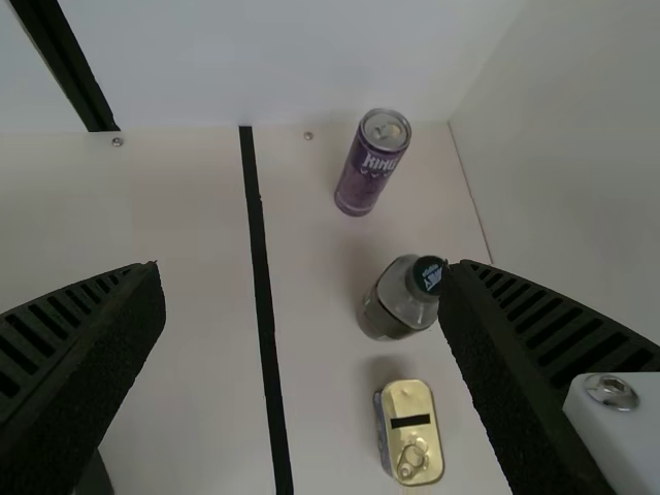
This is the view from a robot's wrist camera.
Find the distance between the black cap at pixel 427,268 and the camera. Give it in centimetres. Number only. 35.0
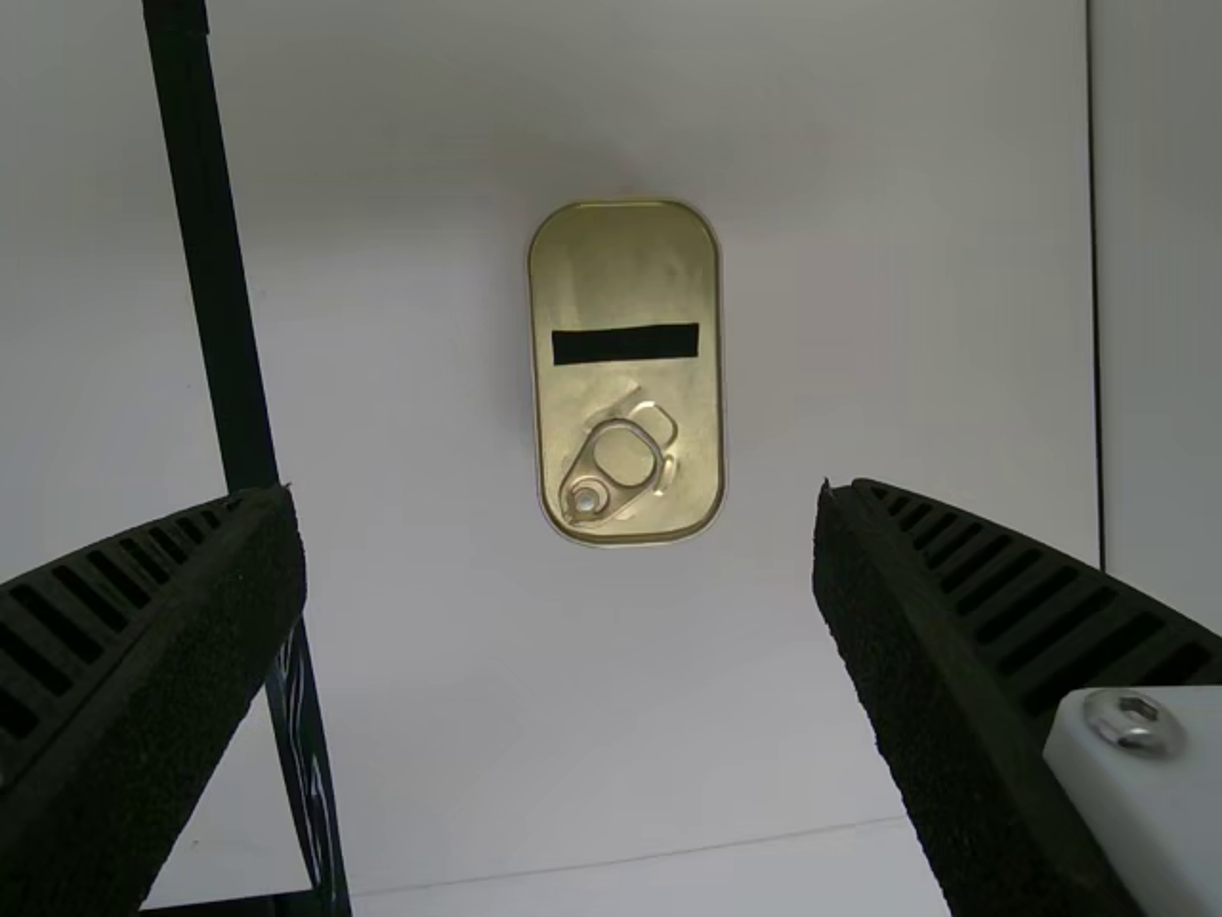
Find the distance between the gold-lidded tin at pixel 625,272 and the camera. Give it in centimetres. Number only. 21.7
